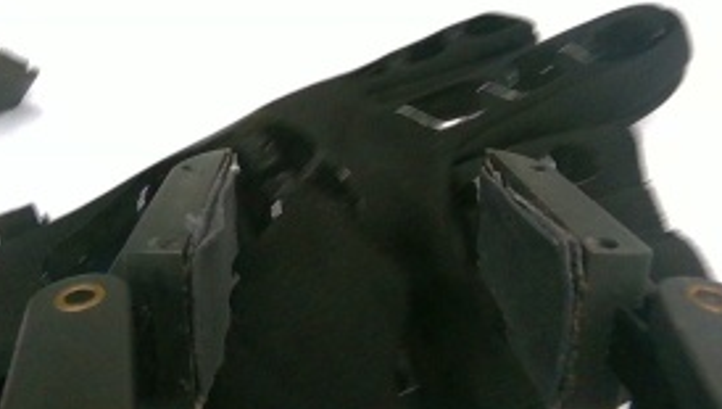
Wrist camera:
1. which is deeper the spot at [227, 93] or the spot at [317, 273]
The spot at [227, 93].
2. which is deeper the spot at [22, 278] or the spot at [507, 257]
The spot at [22, 278].
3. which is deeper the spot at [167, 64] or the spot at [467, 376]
The spot at [167, 64].
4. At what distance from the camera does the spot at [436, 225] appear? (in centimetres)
Approximately 13.1 centimeters.
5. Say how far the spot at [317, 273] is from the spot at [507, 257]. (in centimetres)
Approximately 4.9 centimeters.
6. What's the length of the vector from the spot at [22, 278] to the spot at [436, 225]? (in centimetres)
Approximately 9.2 centimeters.
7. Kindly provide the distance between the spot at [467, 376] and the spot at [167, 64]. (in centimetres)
Approximately 12.5 centimeters.
